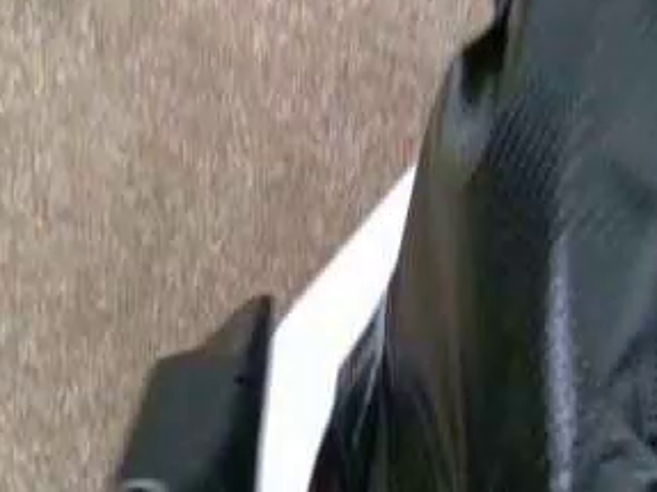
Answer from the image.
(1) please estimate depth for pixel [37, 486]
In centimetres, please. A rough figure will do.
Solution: Around 28 centimetres.
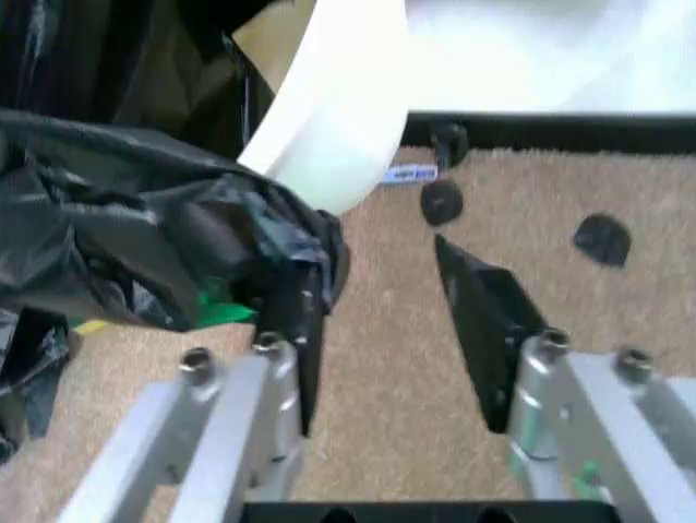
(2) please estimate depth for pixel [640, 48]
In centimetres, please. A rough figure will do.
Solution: Around 42 centimetres.
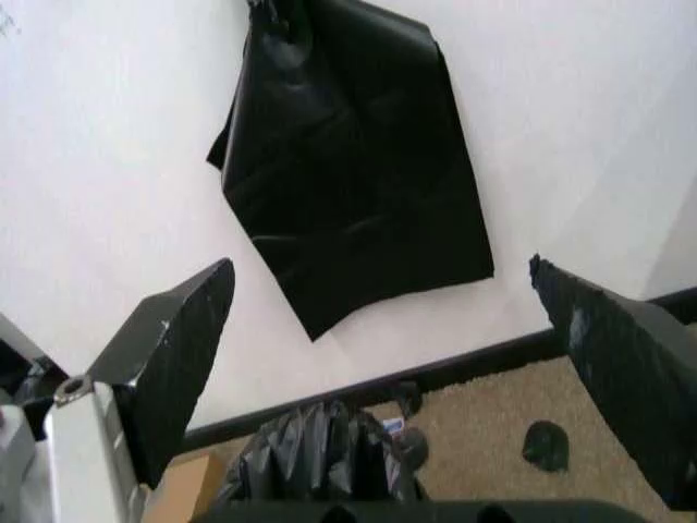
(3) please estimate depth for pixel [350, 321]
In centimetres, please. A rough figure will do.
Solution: Around 62 centimetres.
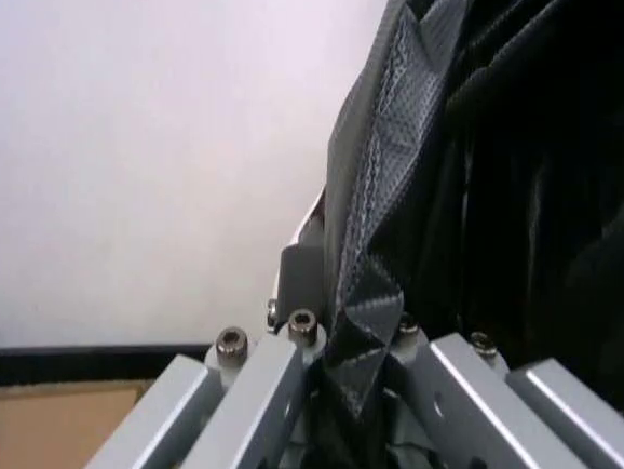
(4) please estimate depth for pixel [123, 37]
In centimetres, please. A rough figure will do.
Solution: Around 34 centimetres.
